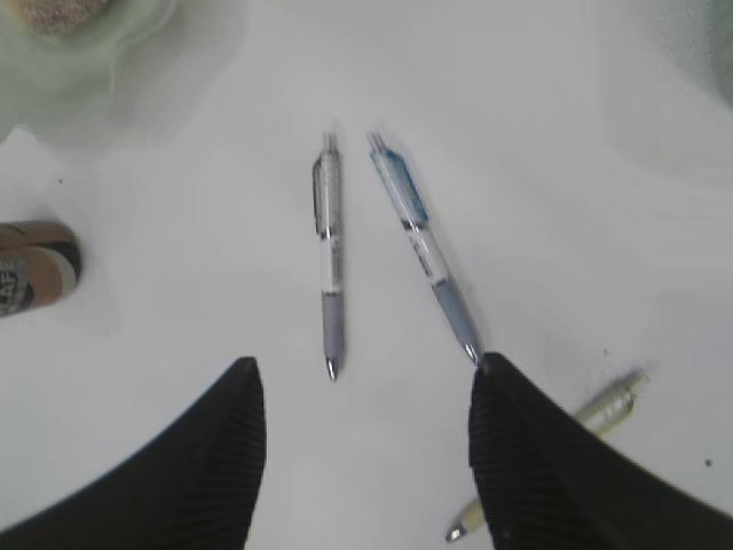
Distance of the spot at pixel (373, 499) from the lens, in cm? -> Approximately 34.7 centimeters.
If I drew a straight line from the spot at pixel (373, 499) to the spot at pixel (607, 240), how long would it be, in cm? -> Somewhere around 20.6 centimeters.
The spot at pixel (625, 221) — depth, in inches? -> Roughly 11.5 inches.
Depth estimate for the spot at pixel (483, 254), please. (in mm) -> Depth: 311 millimeters.
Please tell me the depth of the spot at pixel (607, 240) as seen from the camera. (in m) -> The depth is 0.296 meters.
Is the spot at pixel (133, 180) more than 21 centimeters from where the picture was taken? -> yep
